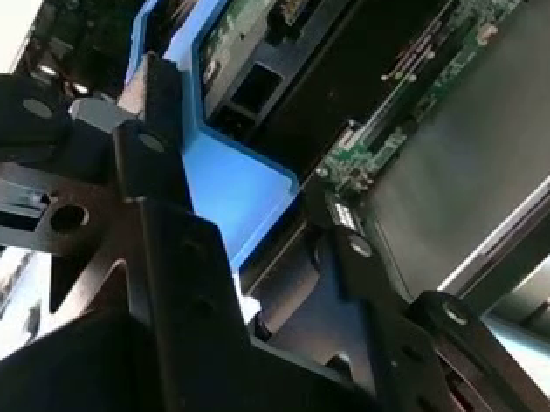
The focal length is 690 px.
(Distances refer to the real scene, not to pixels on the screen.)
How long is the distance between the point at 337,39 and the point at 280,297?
0.159 feet

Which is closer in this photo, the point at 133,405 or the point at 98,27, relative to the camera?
the point at 133,405

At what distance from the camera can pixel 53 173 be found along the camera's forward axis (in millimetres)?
103

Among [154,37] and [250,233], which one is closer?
[250,233]

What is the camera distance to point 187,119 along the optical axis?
0.136m

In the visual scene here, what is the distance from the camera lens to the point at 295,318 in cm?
12.6

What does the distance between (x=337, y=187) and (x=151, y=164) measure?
398 millimetres

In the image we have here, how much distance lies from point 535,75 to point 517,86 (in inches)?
0.52

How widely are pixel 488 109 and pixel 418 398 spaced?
1.181 feet

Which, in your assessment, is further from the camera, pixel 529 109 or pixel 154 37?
pixel 529 109

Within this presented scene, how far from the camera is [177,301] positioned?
8.0 centimetres

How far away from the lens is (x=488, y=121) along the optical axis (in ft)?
1.371

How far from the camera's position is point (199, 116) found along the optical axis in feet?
0.446

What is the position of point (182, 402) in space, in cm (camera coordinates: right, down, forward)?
(-0.9, 1.9, 6.8)

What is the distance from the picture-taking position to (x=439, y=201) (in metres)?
0.419

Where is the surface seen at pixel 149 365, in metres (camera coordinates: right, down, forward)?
(-0.013, 0.017, 0.073)

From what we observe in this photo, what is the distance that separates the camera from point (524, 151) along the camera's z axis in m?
0.364

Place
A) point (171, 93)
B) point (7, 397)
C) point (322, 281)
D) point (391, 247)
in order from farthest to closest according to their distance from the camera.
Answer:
point (391, 247), point (171, 93), point (322, 281), point (7, 397)

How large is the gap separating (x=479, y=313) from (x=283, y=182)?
10.13 inches

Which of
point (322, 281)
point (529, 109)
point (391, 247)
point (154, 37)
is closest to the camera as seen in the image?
point (322, 281)

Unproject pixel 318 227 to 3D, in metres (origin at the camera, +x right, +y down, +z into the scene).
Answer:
(0.008, 0.004, 0.131)

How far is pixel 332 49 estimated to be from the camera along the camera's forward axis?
0.424ft

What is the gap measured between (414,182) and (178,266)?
0.387 metres
